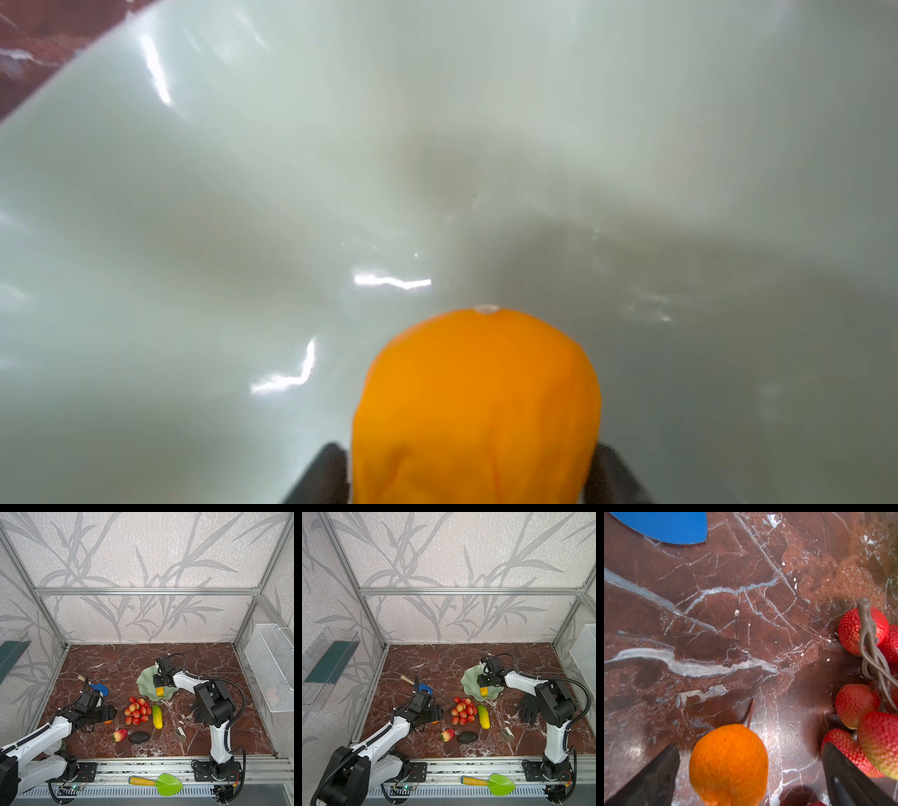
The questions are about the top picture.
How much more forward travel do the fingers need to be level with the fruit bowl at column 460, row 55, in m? 0.023 metres
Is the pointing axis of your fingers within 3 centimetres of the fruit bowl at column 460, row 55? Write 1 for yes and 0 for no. 0
